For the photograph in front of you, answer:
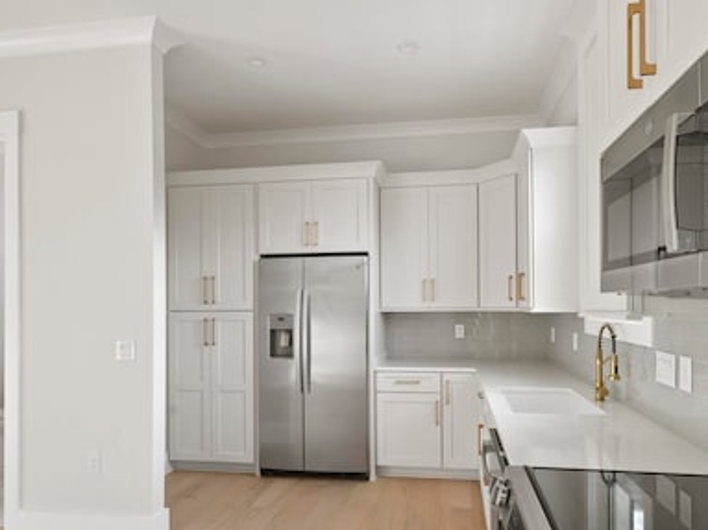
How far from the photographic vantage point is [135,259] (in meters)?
2.99

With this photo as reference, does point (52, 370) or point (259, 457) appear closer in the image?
point (52, 370)

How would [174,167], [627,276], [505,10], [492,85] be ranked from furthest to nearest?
1. [174,167]
2. [492,85]
3. [505,10]
4. [627,276]

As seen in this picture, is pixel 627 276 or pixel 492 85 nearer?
pixel 627 276

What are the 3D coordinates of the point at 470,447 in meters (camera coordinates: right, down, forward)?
(0.83, 1.30, 3.86)

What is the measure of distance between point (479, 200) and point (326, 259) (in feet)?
4.05

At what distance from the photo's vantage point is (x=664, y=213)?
3.07ft

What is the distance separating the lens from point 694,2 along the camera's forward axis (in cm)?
92

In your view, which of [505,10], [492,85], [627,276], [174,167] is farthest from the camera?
[174,167]

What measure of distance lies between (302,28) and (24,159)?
168 centimetres

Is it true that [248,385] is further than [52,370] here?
Yes

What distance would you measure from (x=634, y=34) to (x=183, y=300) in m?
3.81

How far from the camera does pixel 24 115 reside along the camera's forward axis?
317cm

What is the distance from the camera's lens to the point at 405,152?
4.76 m

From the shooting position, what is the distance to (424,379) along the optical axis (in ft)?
13.1

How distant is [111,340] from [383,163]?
2543 millimetres

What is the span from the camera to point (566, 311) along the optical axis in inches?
117

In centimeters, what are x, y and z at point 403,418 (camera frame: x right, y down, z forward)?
(37, 112, 399)

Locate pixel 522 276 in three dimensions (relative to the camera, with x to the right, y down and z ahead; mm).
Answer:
(1070, 75, 3487)

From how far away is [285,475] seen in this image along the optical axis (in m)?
4.13

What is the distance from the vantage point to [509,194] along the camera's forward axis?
12.7 ft

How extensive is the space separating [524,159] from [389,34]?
1.07m

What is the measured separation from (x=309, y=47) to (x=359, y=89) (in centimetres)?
72
